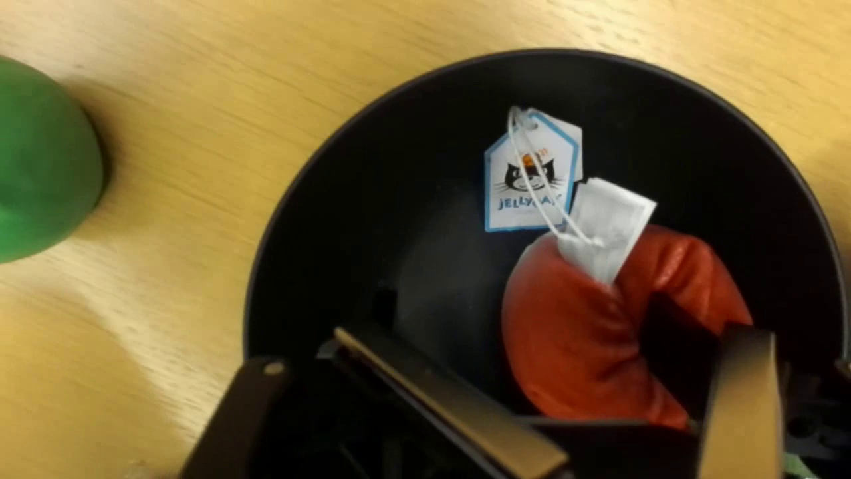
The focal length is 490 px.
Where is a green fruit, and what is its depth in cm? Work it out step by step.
Pixel: (51, 161)
Edge pixels: (51, 80), (51, 245)
Apparent span = 245 - 80 = 165 px
True span ~ 6.1 cm
Depth = focal length * true span / apparent span = 490 * 6.1 / 165 = 18.1 cm
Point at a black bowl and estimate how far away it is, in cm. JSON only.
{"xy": [376, 227], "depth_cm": 18.5}
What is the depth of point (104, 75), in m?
0.201
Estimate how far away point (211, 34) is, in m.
0.196
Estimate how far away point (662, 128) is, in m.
0.146
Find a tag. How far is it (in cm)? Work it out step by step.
Pixel: (512, 213)
Edge pixels: (485, 170), (575, 170)
Apparent span = 575 - 485 = 90 px
True span ~ 3.2 cm
Depth = focal length * true span / apparent span = 490 * 3.2 / 90 = 17.4 cm
